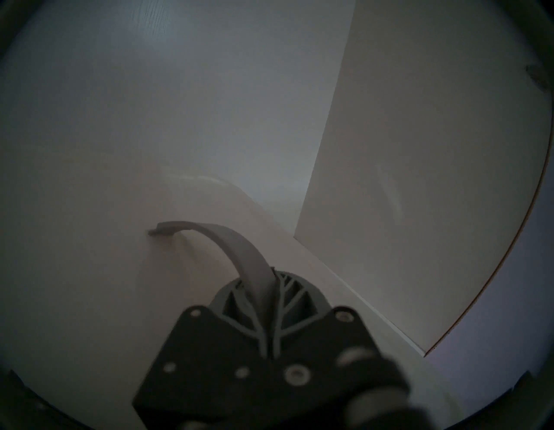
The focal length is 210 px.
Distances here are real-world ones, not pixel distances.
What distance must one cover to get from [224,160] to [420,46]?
1.628 ft

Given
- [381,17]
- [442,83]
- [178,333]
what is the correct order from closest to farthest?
[178,333], [442,83], [381,17]

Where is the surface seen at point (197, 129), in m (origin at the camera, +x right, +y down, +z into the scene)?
(-0.156, -0.166, 0.413)

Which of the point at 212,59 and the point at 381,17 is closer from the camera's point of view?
the point at 212,59

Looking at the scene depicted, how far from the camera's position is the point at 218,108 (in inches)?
16.41

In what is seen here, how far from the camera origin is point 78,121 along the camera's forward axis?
28.6 centimetres

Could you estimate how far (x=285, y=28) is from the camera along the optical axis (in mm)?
400

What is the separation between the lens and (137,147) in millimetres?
365

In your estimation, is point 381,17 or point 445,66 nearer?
point 445,66

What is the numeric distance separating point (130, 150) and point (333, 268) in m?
0.603

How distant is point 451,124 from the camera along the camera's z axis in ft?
1.142

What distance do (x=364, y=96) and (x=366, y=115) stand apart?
1.96 inches

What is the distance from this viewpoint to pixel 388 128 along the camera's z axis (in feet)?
1.487

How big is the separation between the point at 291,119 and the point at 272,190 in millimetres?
197

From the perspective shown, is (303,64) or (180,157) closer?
(180,157)

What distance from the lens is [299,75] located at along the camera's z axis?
47.6cm

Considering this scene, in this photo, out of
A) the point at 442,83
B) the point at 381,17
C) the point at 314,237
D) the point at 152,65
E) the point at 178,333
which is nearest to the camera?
the point at 178,333

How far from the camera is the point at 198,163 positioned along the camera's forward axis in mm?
448

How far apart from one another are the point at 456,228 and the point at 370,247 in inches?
8.13

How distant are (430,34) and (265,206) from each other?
1.879ft

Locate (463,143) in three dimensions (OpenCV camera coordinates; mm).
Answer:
(356, -128, 336)

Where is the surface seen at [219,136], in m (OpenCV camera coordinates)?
(-0.117, -0.163, 0.447)

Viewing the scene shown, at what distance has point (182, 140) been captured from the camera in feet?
1.337
